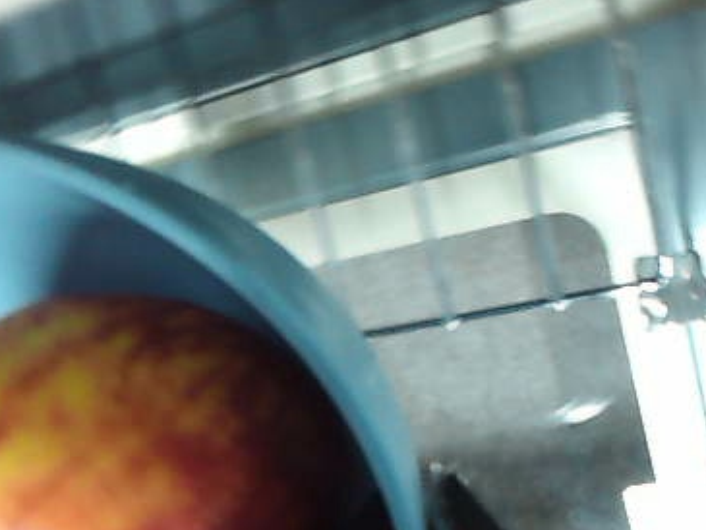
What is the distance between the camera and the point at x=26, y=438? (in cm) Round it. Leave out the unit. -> 11
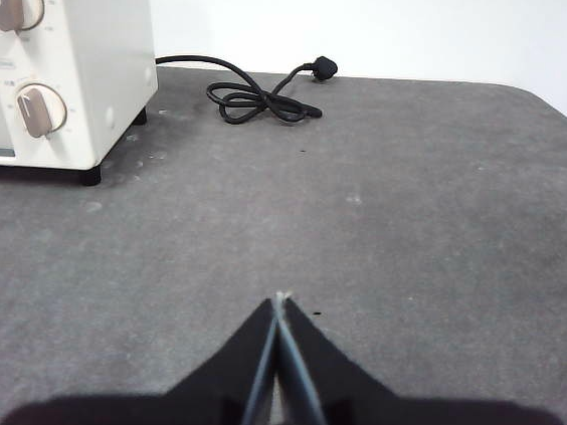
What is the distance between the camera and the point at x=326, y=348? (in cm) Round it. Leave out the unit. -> 10
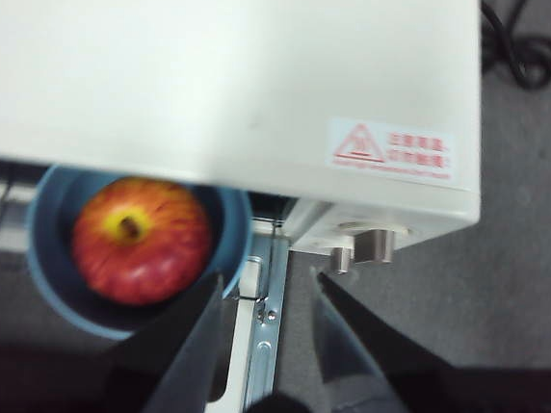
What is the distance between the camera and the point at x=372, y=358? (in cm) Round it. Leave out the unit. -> 8
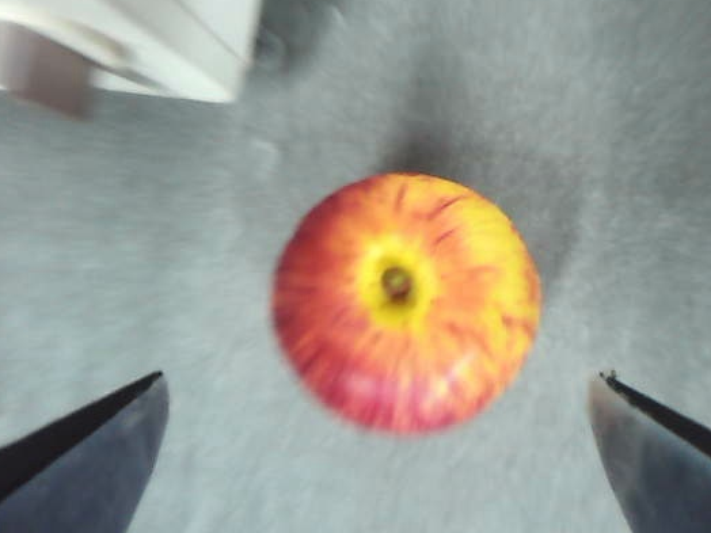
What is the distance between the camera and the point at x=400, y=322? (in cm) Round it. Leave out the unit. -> 15
